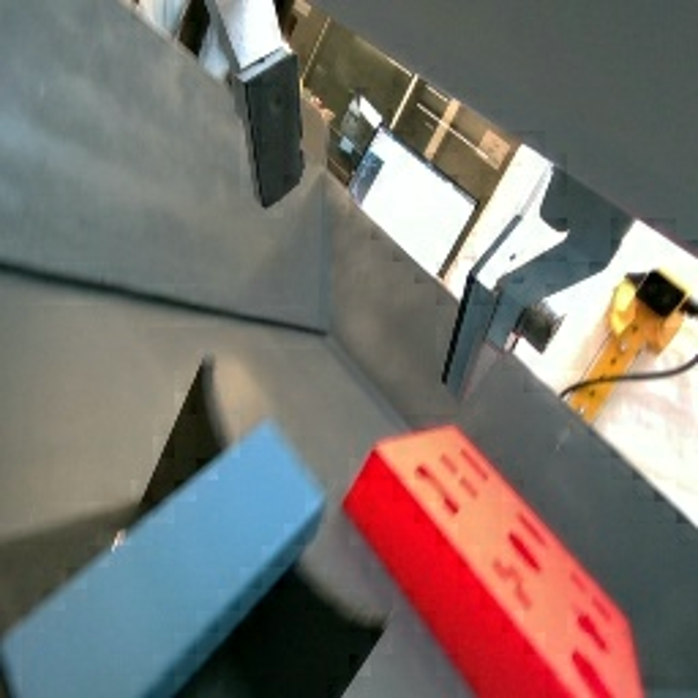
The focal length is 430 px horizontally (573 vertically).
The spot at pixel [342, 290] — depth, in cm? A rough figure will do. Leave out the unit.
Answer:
66
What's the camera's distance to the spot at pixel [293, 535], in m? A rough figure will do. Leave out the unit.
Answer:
0.16
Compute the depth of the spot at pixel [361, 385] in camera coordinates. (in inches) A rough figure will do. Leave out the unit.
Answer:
23
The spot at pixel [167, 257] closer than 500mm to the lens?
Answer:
Yes.
